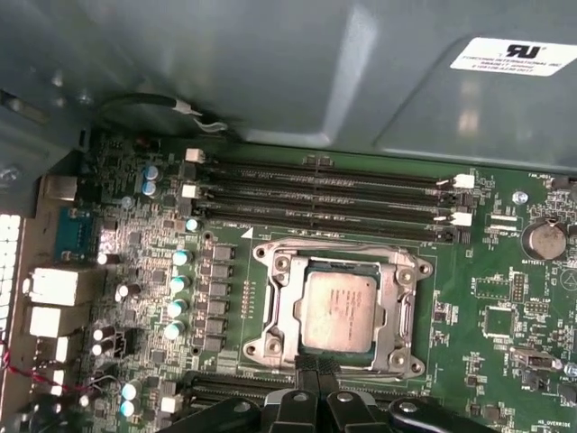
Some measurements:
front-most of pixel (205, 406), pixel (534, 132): Pixel (534, 132)
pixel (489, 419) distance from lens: 20 centimetres
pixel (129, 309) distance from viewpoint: 21 centimetres
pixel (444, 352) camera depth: 20 centimetres
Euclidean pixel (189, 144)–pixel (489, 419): 23 centimetres
